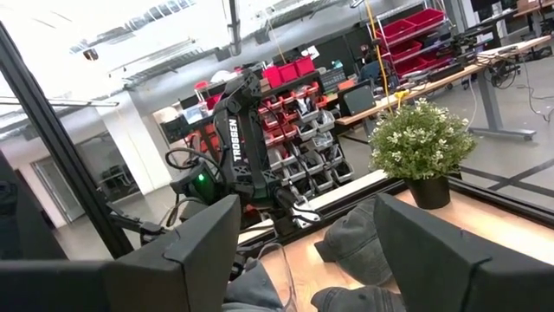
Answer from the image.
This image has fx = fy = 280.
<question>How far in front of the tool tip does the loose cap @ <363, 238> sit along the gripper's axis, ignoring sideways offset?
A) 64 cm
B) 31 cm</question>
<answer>B</answer>
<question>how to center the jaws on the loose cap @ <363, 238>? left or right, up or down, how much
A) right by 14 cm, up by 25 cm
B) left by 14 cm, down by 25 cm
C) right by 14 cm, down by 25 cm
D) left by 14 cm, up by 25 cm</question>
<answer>C</answer>
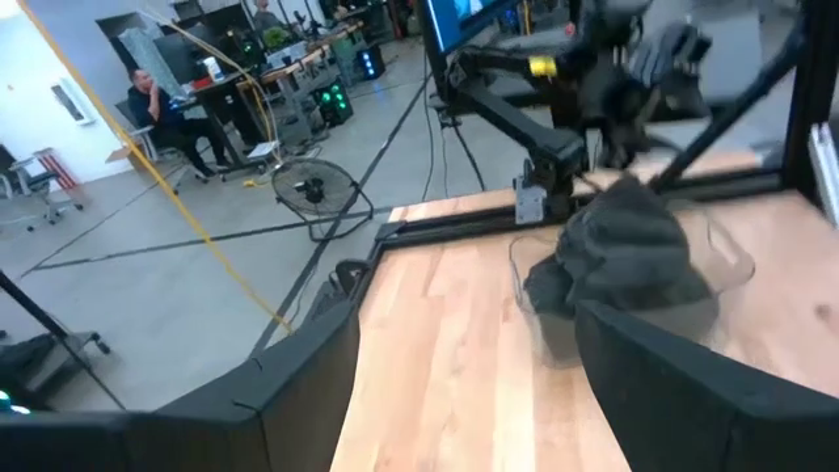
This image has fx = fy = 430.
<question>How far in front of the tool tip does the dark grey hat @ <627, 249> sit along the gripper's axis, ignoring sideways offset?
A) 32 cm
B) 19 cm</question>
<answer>A</answer>
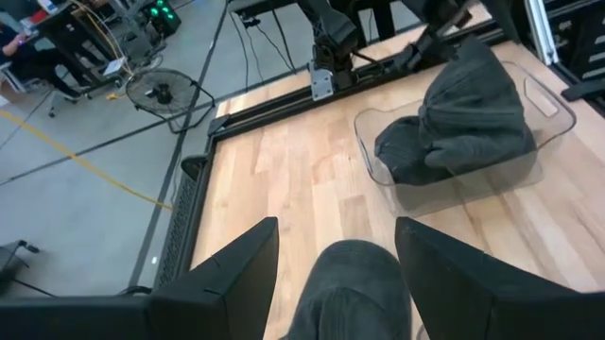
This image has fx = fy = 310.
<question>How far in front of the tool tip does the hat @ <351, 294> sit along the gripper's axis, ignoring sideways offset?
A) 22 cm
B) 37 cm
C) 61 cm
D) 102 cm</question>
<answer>A</answer>
